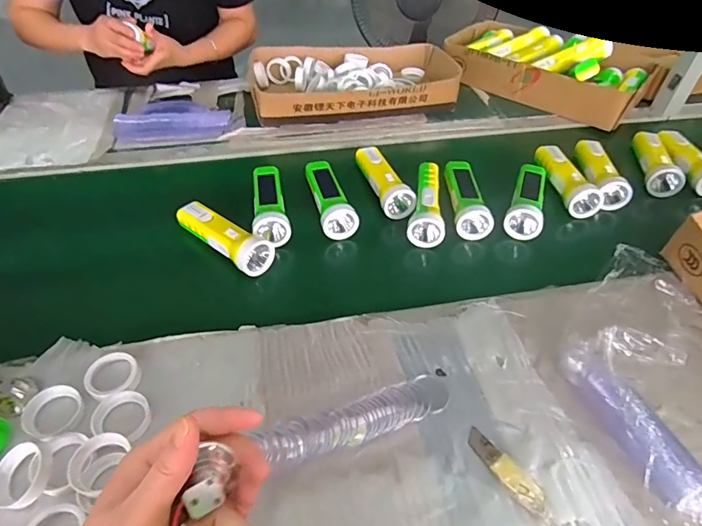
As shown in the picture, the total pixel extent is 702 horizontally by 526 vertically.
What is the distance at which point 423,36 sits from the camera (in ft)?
3.793

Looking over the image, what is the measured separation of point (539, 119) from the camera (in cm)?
83.5

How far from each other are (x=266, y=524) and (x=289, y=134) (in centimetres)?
62.4

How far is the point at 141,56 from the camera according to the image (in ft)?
2.614

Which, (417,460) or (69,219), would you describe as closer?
(417,460)

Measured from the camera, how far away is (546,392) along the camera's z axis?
488 millimetres

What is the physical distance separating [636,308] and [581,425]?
0.590 feet

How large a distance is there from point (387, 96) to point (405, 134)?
7.5 centimetres

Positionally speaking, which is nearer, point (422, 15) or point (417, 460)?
point (417, 460)

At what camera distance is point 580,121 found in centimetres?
81.8

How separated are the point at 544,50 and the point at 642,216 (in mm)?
352

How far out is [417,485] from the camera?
42.3 cm

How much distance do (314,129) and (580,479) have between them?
65.6 cm

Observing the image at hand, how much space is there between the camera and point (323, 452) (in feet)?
1.444

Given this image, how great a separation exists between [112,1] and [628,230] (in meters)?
0.959

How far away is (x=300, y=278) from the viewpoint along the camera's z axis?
0.655 meters

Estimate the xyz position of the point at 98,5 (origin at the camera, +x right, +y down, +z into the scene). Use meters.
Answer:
(-0.450, -0.458, 0.802)

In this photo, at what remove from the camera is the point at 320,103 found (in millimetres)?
788

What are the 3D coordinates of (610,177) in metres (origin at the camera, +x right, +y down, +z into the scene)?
(0.388, -0.128, 0.676)

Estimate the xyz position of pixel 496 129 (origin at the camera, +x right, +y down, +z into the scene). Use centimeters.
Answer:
(26.7, -24.4, 82.7)

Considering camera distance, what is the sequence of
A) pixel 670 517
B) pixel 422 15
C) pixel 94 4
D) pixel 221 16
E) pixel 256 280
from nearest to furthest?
pixel 670 517, pixel 256 280, pixel 94 4, pixel 221 16, pixel 422 15

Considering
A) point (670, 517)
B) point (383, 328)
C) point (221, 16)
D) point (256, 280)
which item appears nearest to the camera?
point (670, 517)

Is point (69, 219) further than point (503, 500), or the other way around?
point (69, 219)
